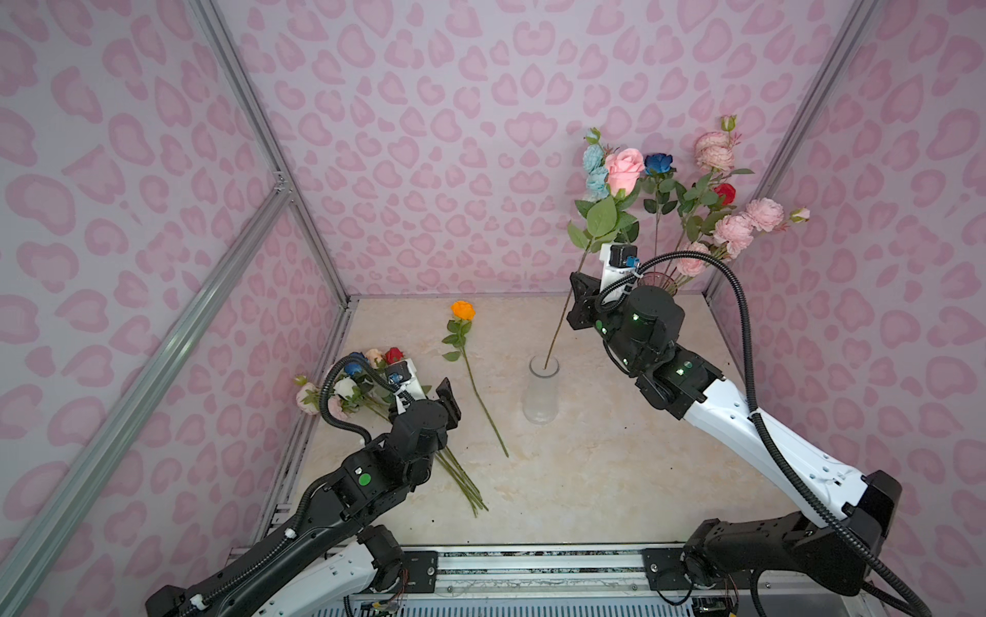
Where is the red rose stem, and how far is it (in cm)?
(726, 194), 90.7 cm
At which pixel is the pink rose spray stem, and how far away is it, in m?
(715, 151), 0.832 m
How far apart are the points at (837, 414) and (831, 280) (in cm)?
28.5
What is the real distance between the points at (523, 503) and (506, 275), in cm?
66.7
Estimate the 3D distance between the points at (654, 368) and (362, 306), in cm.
95.6
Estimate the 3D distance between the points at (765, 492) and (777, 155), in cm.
78.0
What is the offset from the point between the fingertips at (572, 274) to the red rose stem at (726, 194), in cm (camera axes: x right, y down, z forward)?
40.3, -22.1, 22.9
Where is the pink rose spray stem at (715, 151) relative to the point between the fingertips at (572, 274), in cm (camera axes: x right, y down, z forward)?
33.4, -28.7, 15.4
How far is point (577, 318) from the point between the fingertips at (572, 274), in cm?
11.1
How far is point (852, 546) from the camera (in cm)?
34.7
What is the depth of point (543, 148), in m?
0.919
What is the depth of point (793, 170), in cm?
91.9
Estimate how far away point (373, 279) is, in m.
1.225
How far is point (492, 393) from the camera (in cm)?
100.6
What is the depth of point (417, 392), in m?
0.621
